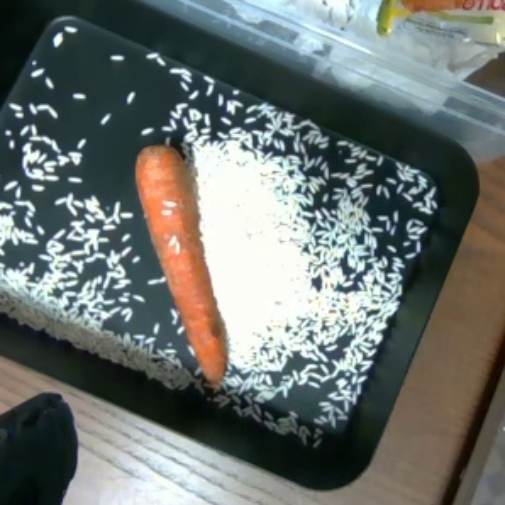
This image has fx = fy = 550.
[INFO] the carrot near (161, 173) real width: 2.2cm
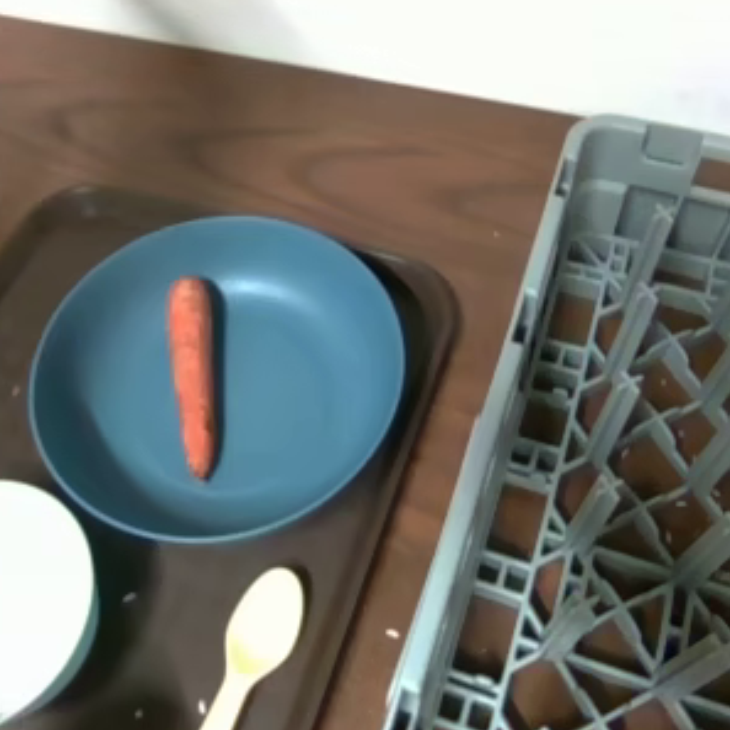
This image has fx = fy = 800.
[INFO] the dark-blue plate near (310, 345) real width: 20.2cm
